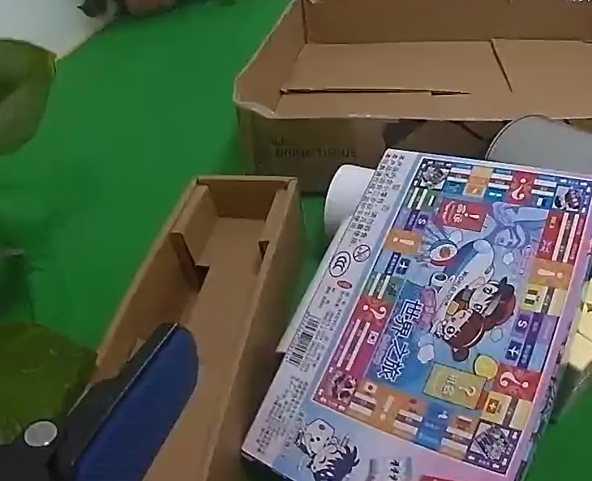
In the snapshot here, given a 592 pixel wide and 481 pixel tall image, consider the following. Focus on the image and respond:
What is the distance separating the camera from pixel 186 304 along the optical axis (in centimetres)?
29.1

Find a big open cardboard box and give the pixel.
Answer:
(467, 71)

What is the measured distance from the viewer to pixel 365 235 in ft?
0.708

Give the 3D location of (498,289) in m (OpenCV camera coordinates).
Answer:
(0.073, 0.019, 0.172)

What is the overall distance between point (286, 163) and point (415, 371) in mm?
206

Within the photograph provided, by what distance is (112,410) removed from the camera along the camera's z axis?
0.081m

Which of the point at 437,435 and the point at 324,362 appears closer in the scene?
the point at 437,435

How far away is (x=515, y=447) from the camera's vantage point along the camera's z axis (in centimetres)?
14.1

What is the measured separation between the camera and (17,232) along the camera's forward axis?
42.8cm

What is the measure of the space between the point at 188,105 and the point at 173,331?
1.564ft

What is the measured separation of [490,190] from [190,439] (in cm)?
18.2

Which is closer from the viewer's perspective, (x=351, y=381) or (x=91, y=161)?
(x=351, y=381)

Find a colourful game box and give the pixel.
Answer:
(441, 339)

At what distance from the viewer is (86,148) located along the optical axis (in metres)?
0.525

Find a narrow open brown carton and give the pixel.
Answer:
[204,331]

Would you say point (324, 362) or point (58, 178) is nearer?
point (324, 362)

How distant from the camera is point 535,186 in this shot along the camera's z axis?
182 millimetres

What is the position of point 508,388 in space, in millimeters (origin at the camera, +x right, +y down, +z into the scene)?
(69, 51, 153)

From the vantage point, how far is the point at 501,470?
0.140 m

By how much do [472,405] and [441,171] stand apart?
0.339 feet
